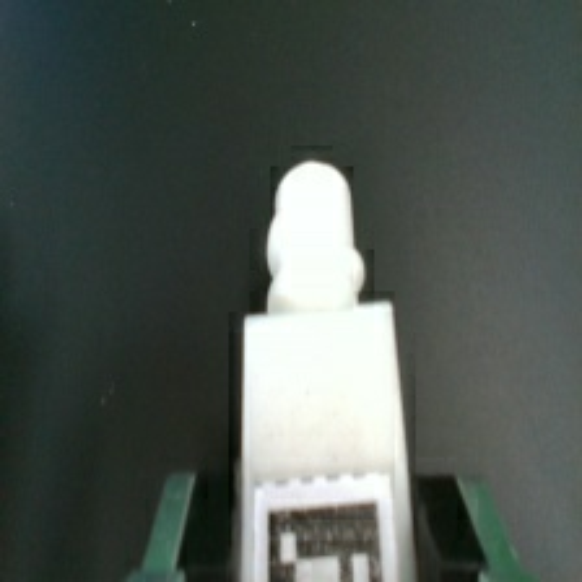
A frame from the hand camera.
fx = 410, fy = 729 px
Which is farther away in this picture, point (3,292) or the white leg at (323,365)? Point (3,292)
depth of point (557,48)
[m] About 0.134 meters
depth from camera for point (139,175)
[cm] About 13.3 centimeters
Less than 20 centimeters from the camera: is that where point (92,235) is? Yep
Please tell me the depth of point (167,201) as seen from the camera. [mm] About 129 millimeters
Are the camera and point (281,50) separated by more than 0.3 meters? Nope
